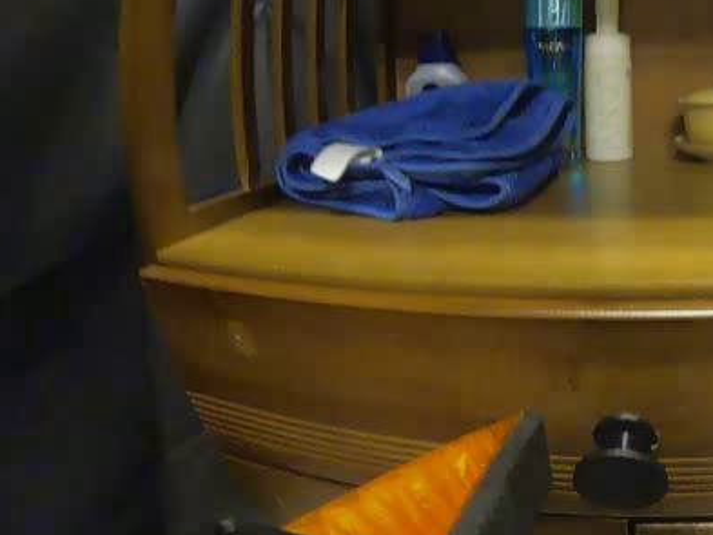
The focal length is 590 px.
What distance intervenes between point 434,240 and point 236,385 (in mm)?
169

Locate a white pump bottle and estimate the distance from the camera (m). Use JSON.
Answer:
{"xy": [606, 78], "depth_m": 0.507}

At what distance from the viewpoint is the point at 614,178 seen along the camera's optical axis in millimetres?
447

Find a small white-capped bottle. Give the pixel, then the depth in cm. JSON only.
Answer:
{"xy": [436, 69], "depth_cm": 59.7}

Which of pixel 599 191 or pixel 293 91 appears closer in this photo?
pixel 599 191

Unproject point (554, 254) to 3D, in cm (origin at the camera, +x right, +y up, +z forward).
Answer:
(10.0, 0.7, 28.9)

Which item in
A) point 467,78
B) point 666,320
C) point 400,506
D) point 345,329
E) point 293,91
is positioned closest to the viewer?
point 400,506

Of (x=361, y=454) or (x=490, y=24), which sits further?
(x=490, y=24)

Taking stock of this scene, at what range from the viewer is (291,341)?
0.33 metres

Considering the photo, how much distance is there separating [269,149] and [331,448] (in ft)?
0.93

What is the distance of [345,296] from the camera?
1.005 ft

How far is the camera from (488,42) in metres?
0.60

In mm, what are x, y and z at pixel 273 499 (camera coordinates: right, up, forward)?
(-86, -194, 421)

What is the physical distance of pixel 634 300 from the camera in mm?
238

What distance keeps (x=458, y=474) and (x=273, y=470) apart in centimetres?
30.5

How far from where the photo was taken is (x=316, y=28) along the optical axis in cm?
53.4

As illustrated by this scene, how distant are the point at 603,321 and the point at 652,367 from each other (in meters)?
0.03

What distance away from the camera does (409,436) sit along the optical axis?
321 mm

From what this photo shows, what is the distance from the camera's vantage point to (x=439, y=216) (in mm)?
398
